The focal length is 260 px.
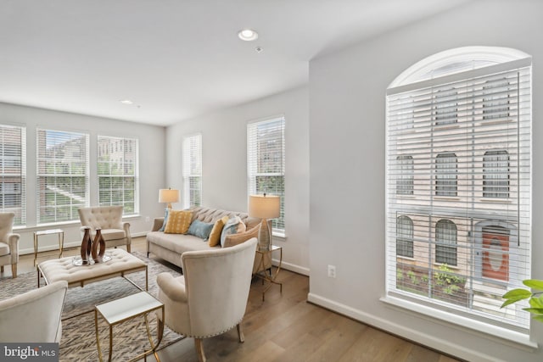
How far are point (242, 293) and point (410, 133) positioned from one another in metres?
1.96

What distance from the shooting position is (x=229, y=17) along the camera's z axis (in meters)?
2.10

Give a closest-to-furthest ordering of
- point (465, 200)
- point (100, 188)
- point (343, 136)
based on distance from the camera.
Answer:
point (465, 200) → point (343, 136) → point (100, 188)

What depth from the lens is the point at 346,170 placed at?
8.48 feet

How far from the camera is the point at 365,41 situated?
8.02ft

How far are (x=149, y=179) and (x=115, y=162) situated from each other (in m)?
0.82

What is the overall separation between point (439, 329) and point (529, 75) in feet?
6.43

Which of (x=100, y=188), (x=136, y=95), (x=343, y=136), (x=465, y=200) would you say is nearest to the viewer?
(x=465, y=200)

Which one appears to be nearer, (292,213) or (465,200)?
(465,200)

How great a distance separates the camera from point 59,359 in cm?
195

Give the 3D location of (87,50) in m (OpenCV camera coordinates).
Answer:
(-1.86, -1.32, 2.62)

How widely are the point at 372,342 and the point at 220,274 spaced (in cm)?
144

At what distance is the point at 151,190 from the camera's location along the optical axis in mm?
6293

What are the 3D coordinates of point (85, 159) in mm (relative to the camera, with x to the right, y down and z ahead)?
(-3858, -439, 5348)

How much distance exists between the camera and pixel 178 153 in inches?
241

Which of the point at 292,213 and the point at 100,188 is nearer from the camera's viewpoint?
the point at 292,213

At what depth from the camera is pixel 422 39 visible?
2133 millimetres

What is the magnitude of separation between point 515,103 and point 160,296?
2979mm

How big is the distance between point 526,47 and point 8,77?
5.33m

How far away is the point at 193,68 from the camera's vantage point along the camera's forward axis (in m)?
3.08

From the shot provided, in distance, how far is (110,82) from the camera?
11.5ft

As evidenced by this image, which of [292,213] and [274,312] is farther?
[292,213]

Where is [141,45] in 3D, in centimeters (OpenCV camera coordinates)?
(-128, -133, 254)
